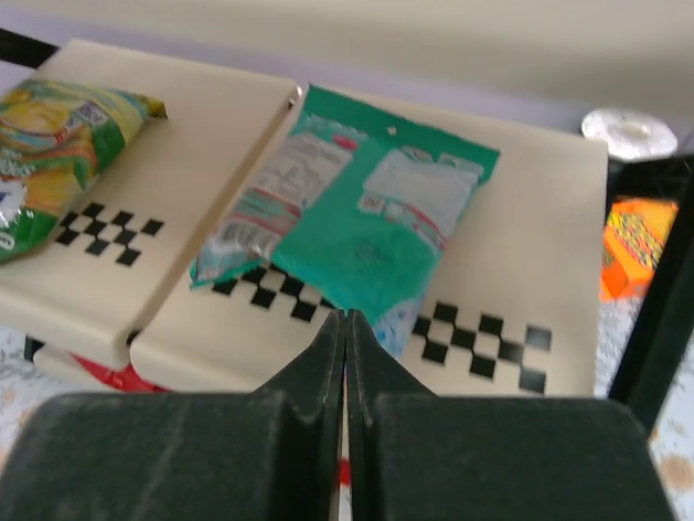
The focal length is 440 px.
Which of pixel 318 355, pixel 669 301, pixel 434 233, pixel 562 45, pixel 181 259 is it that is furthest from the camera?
pixel 562 45

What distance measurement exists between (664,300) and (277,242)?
16.7 cm

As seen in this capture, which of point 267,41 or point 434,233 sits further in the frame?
point 267,41

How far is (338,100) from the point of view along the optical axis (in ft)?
0.936

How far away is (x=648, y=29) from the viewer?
447 millimetres

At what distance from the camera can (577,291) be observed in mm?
236

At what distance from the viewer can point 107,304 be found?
0.241 m

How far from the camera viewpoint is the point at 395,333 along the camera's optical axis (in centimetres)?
20.2

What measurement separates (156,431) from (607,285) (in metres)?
0.555

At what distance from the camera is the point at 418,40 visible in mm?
494

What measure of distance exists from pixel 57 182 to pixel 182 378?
0.154m

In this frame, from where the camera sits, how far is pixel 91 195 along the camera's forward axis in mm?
293

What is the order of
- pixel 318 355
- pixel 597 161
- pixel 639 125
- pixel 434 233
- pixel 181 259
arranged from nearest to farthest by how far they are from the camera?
pixel 318 355
pixel 434 233
pixel 181 259
pixel 597 161
pixel 639 125

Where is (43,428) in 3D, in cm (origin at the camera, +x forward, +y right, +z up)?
(3.3, -2.3, -1.3)

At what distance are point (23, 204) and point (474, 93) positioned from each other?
18.87 inches

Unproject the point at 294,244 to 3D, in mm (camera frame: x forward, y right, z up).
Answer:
(213, -26, 8)

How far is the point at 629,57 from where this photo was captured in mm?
472

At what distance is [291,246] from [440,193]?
9.5 cm

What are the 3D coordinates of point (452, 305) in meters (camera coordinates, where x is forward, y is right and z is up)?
(0.235, 0.058, -0.024)

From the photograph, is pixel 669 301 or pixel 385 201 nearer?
pixel 669 301

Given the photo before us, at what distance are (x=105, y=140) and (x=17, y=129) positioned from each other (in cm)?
6.1

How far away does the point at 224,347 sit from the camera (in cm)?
22.3
